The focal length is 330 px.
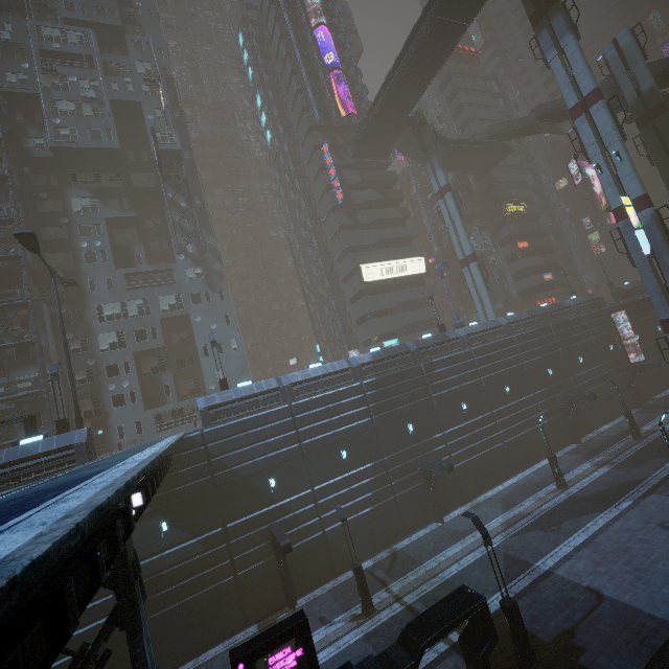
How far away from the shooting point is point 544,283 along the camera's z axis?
5322 cm

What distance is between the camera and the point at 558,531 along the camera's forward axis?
20.5 m

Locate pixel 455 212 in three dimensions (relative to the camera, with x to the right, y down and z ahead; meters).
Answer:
(14.19, -14.31, 39.31)

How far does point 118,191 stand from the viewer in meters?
36.8

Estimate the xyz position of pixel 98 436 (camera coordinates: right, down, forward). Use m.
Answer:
(-22.42, 9.69, 31.81)

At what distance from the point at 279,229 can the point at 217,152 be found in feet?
65.3

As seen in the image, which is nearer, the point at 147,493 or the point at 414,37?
the point at 147,493

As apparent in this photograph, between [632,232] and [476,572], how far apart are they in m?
26.3

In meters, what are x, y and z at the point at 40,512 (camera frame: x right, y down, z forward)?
(-3.13, 1.90, 3.56)

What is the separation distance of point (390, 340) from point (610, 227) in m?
58.9

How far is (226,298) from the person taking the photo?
126 feet

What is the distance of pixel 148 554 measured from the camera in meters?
19.2

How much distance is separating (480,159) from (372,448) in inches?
1844

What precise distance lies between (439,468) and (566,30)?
1386 inches

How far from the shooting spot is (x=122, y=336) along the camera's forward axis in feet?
111

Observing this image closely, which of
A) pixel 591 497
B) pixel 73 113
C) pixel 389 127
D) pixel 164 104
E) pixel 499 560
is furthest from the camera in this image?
pixel 389 127

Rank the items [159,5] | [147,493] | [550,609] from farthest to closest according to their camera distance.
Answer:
[159,5]
[550,609]
[147,493]

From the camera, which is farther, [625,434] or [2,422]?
[625,434]

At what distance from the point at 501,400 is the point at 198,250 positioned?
35.9 meters

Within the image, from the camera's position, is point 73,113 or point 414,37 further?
point 73,113

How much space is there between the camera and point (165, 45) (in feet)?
142

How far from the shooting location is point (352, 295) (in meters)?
44.0

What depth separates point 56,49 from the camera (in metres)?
35.0
